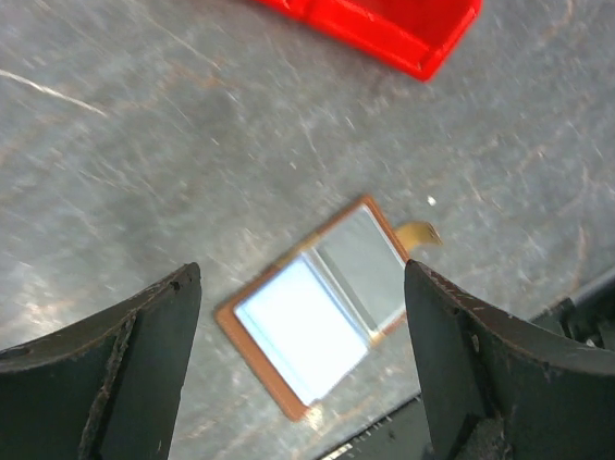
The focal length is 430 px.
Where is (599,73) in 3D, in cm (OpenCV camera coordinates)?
(34.8, -18.7, 50.0)

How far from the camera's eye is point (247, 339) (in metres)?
0.31

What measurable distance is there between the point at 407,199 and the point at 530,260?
6.31 inches

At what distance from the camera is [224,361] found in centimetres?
30.6

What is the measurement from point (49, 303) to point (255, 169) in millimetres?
164

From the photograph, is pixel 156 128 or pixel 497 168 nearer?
pixel 156 128

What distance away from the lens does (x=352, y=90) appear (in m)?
0.36

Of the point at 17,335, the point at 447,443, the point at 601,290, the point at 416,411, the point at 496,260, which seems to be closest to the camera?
the point at 447,443

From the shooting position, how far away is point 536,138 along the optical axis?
17.67 inches

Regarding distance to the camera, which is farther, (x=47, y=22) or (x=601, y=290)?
(x=601, y=290)

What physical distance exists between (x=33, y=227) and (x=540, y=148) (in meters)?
0.47

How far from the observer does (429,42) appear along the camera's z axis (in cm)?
35.1

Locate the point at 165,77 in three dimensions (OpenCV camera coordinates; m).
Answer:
(-0.101, -0.109, 0.302)

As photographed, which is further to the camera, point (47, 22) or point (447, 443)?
point (47, 22)

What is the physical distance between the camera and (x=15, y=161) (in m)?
0.26

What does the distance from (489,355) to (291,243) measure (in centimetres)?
25.5

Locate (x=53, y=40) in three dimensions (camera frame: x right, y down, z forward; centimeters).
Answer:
(-16.7, -12.5, 27.5)

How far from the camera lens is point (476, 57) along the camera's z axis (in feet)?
1.39

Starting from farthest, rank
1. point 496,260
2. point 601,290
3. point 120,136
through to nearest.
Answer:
point 601,290 > point 496,260 > point 120,136

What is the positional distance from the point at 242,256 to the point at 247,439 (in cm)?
13.2

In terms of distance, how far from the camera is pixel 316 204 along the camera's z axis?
342mm

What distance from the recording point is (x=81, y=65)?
0.28 m

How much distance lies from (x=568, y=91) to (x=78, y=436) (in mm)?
559
